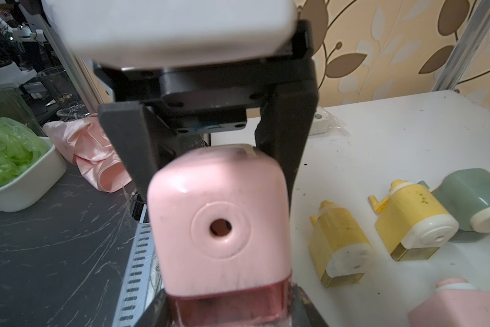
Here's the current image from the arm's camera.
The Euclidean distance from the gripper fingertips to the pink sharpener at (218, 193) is 5.1 centimetres.
